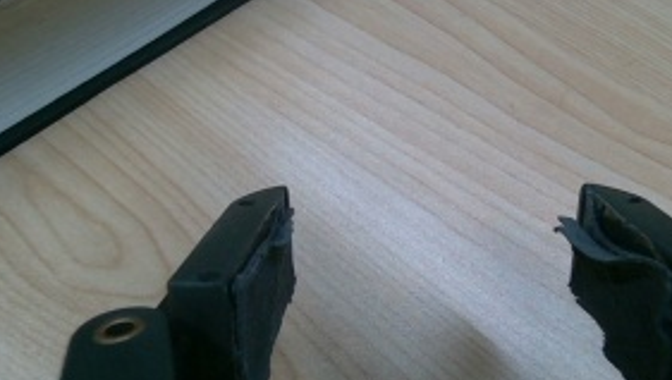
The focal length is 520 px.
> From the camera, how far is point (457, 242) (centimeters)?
13.2
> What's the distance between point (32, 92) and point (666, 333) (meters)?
0.146
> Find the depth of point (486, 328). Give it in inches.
4.8
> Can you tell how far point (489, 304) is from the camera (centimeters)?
12.5
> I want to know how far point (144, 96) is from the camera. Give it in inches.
5.8
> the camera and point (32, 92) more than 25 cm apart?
No.
